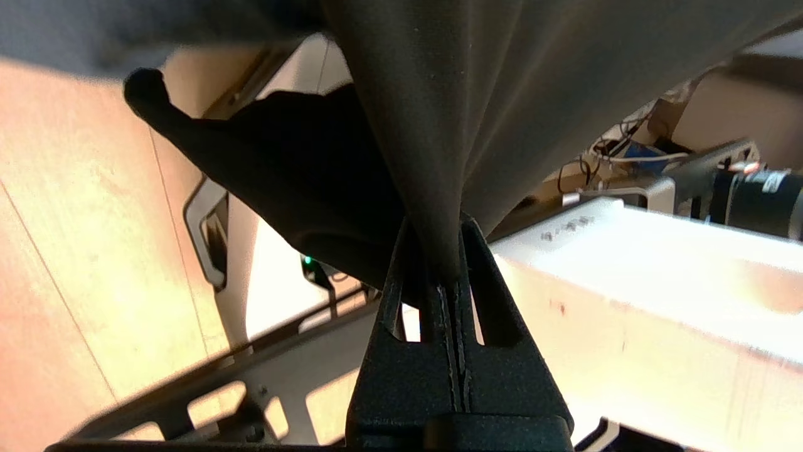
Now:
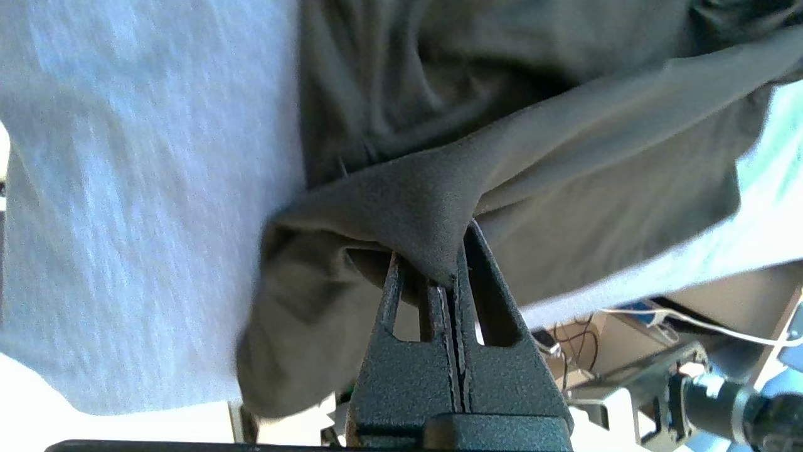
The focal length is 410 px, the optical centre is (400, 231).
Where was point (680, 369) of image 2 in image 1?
[730, 166]
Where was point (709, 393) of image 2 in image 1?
[766, 187]
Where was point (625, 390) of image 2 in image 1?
[670, 181]
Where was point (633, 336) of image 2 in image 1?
hidden
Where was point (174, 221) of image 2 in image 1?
out of view
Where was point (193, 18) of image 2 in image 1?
out of view
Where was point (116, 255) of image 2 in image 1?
out of view
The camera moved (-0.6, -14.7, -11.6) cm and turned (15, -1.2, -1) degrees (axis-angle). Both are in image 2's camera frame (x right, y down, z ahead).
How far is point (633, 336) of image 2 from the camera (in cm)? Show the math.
Same point in image 1: hidden, so can't triangulate
Depth by eye ≈ 138.1 cm
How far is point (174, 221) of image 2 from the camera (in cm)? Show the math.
Same point in image 1: out of view, so can't triangulate
Depth by eye ≈ 16.8 cm
